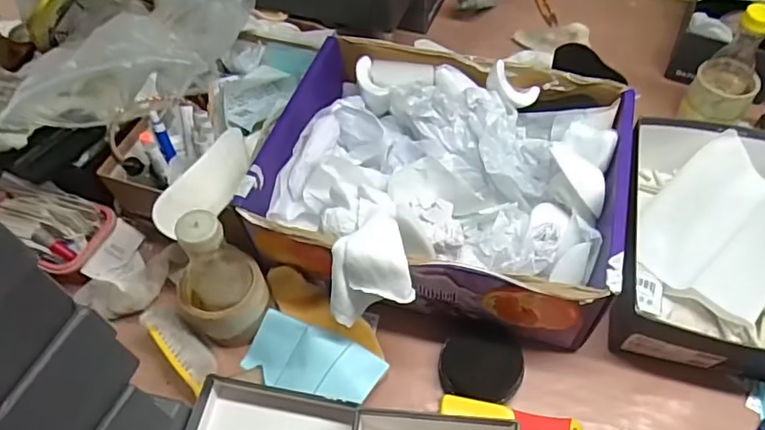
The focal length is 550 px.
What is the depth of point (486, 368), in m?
0.60
